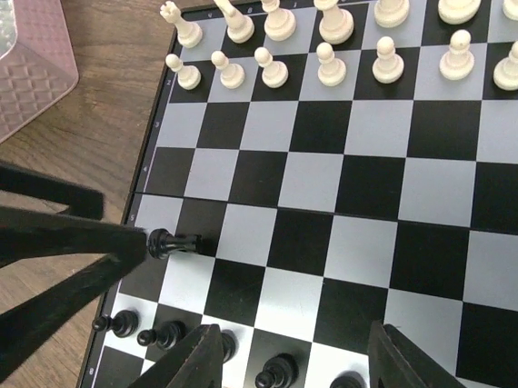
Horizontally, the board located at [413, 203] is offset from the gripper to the right.
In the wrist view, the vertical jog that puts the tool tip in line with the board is 0.6cm up.
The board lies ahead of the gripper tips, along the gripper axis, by 8.5cm.
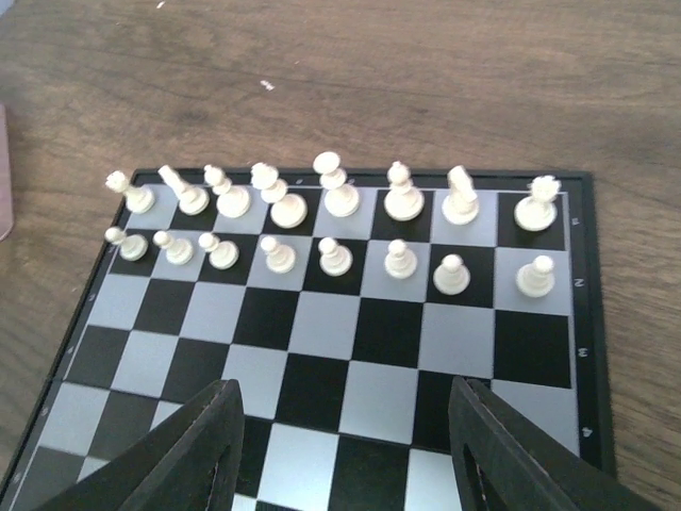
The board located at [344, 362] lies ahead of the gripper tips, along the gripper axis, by 8.4cm.
